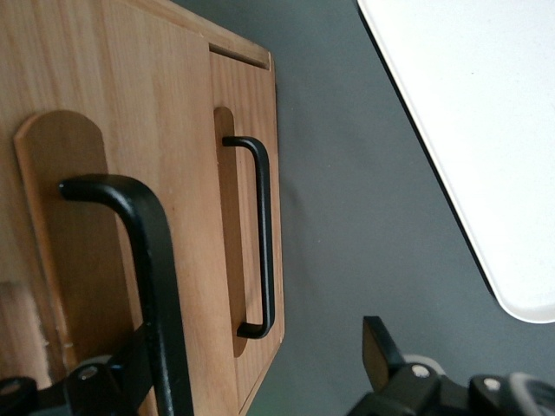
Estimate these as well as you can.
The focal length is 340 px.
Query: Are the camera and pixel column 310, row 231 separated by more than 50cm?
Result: nope
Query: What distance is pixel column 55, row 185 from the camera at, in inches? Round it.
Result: about 5in
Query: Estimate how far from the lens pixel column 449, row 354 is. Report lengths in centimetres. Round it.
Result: about 37cm
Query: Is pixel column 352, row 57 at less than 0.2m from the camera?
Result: nope
